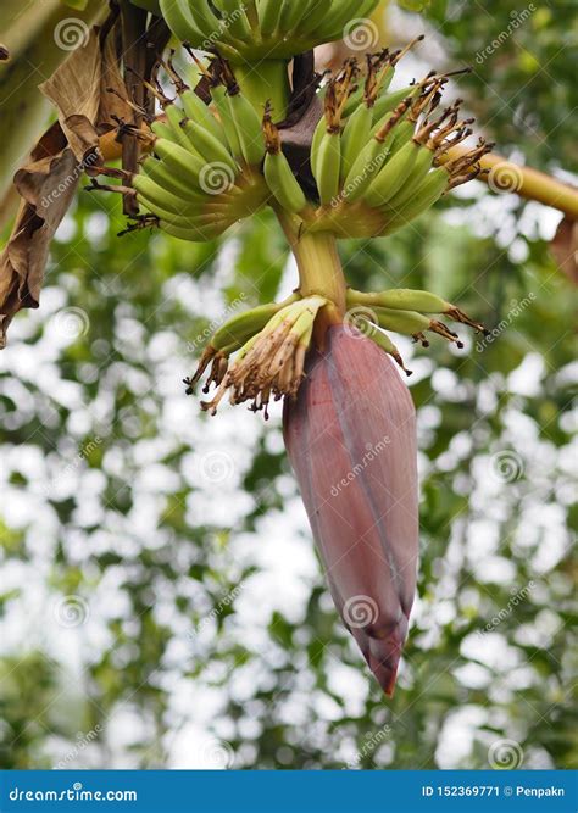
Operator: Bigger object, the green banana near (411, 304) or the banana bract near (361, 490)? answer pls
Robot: banana bract
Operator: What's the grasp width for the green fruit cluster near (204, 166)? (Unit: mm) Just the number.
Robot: 101
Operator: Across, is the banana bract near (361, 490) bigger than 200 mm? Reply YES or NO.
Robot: NO.
